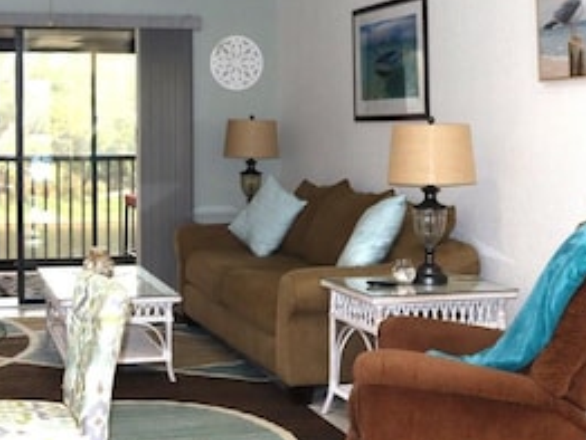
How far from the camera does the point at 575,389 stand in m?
3.44

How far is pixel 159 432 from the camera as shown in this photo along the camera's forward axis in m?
4.54

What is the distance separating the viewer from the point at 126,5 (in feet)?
25.4

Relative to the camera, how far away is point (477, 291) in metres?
4.62

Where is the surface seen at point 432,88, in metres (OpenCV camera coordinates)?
(0.71, -0.68, 5.63)

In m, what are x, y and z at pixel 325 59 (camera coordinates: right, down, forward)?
(0.21, -1.07, 7.11)

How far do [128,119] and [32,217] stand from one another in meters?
1.15

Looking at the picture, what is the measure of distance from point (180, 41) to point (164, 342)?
3.00 metres

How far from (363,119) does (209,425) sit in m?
2.46

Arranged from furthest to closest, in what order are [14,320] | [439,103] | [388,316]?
[14,320] > [439,103] > [388,316]

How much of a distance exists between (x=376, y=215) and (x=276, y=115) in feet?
9.96

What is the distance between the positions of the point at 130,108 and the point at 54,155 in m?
0.73

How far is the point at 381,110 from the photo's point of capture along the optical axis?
622cm

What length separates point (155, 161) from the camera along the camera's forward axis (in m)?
7.88

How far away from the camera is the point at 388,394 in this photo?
346cm

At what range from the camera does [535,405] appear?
134 inches

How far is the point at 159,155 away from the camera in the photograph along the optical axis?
7.88 metres

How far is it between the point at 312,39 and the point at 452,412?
432 centimetres

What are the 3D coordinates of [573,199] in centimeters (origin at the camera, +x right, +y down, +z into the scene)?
(110, -9, 445)

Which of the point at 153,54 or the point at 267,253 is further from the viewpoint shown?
the point at 153,54

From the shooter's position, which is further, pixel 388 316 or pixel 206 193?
pixel 206 193

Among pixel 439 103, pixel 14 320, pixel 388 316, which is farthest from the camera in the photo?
pixel 14 320

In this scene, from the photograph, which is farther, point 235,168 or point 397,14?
point 235,168
